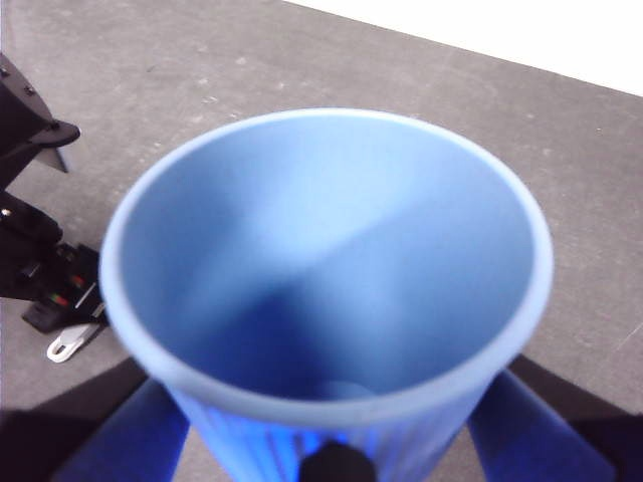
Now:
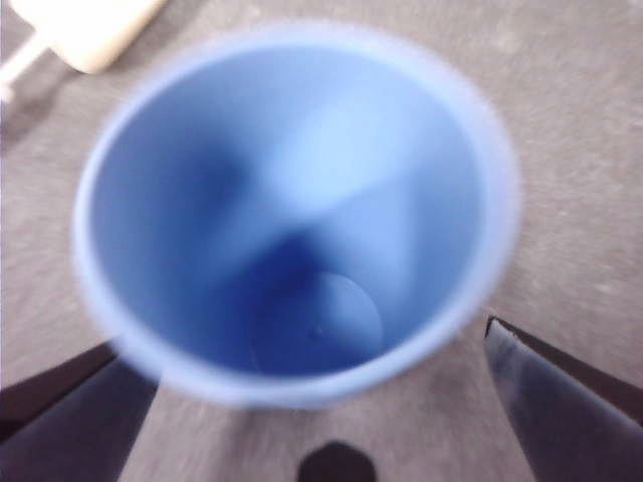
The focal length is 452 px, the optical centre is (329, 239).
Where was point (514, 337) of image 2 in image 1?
on the gripper
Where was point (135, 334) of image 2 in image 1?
on the gripper
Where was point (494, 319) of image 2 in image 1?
on the gripper
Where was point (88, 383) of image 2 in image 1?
on the gripper
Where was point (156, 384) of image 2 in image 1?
on the gripper
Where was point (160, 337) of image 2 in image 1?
on the gripper
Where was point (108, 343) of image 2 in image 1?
on the gripper
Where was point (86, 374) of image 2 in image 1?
on the gripper
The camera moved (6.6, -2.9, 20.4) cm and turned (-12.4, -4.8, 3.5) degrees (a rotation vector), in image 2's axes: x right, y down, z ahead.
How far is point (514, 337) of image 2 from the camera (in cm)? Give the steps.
Match in image 1: it moves with the camera, so can't triangulate
Depth by eye ≈ 11.6 cm
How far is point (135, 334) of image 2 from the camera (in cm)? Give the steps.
Match in image 1: it moves with the camera, so can't triangulate
Depth by eye ≈ 7.2 cm
